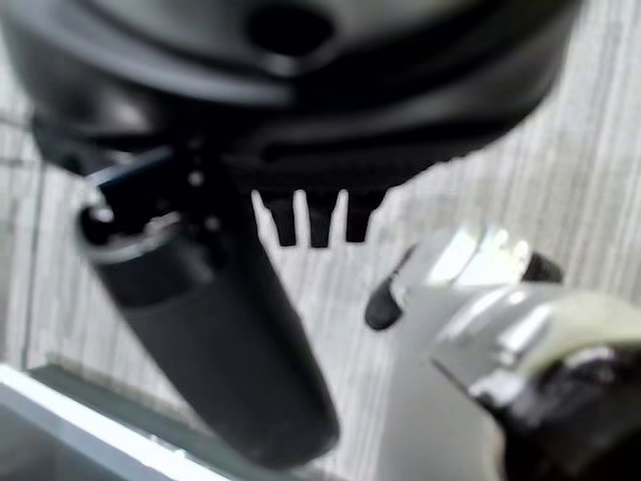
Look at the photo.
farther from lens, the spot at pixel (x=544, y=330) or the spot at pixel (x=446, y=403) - the spot at pixel (x=446, y=403)
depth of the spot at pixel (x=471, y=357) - 14.2 cm
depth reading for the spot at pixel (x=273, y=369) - 6.1 cm
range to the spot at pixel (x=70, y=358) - 76.6 cm
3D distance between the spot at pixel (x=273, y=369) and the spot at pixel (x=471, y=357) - 11.7 cm
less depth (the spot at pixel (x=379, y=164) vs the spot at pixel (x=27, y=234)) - the spot at pixel (x=379, y=164)
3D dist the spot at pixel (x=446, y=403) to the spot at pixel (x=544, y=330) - 5.6 cm
